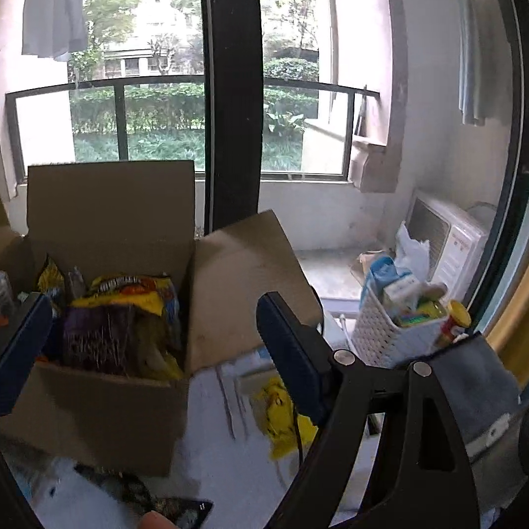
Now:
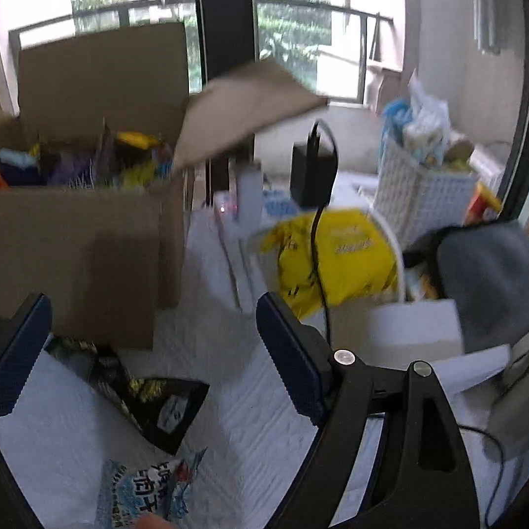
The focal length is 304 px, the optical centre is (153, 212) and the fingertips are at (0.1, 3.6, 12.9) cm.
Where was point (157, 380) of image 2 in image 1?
[175, 500]
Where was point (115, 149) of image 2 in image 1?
[134, 315]
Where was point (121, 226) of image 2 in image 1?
[149, 406]
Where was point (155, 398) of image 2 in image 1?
[174, 512]
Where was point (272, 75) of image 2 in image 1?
[275, 247]
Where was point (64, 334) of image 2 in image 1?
[95, 464]
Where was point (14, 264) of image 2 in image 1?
[51, 417]
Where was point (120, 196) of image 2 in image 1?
[149, 388]
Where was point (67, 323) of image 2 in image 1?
[99, 458]
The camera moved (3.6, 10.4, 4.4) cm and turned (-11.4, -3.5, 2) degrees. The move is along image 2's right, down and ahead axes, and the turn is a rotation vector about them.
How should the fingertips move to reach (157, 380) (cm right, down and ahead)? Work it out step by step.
Same point in image 1: (175, 500)
Lens distortion: too large to triangulate
Depth by eye ≈ 17.2 cm
Right of the camera ≈ 0.3 cm
Down from the camera ≈ 10.7 cm
Offset = (right, down, depth) - fingertips = (0.3, 10.7, 17.2) - (0.1, 3.6, 12.9) = (0.2, 7.1, 4.3) cm
Would closing now pinch that exact spot? no
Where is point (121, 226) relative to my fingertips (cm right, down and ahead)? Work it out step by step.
Same point in image 1: (149, 406)
Lens distortion: too large to triangulate
Depth by eye ≈ 19.2 cm
Right of the camera = (x - centre x) · depth / focal length = (121 - 153) · 19.2 / 304 = -2.0 cm
Down from the camera = (y - centre y) · depth / focal length = (226 - 212) · 19.2 / 304 = 0.9 cm
Offset = (right, down, depth) - fingertips = (-2.0, 0.9, 19.2) - (0.1, 3.6, 12.9) = (-2.1, -2.7, 6.3) cm
Would closing now pinch that exact spot? no
